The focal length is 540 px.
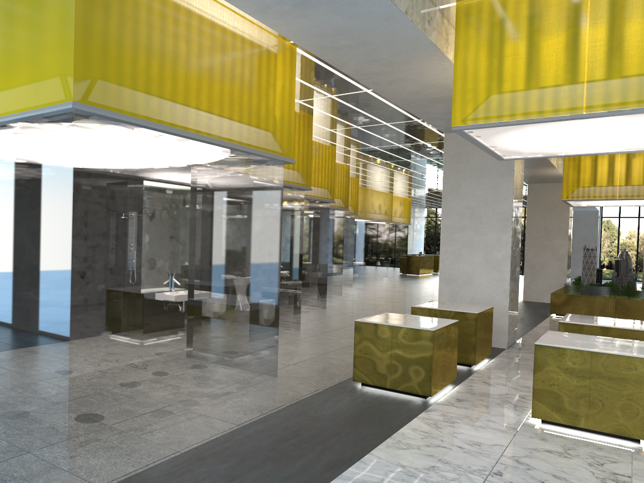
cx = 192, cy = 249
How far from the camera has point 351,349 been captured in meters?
12.4

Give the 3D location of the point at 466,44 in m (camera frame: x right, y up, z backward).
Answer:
(3.87, 2.88, -7.52)

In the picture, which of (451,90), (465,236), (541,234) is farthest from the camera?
(541,234)

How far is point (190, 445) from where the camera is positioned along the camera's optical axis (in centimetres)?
642

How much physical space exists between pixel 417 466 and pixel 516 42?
18.4 feet

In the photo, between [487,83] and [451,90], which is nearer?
[487,83]

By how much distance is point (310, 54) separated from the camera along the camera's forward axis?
9837 millimetres

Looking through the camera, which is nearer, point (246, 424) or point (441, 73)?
point (246, 424)

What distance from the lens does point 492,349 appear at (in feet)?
42.1

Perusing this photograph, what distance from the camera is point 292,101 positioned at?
374 inches

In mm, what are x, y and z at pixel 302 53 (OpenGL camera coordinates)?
(2039, 3589, -9833)

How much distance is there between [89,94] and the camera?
6.03 meters

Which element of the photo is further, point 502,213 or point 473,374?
point 502,213

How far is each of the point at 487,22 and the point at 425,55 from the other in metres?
0.97

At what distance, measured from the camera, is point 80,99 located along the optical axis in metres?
5.94

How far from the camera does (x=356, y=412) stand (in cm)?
786

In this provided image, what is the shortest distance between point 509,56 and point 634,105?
1555 millimetres

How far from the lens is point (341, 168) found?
2350cm

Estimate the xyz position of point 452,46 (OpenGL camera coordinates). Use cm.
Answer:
(410, 319, -842)

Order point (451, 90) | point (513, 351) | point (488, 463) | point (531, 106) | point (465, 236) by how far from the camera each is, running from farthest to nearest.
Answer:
1. point (465, 236)
2. point (513, 351)
3. point (451, 90)
4. point (531, 106)
5. point (488, 463)

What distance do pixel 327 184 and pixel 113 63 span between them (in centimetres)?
1401

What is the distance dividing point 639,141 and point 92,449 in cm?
913

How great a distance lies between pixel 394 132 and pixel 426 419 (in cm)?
1121
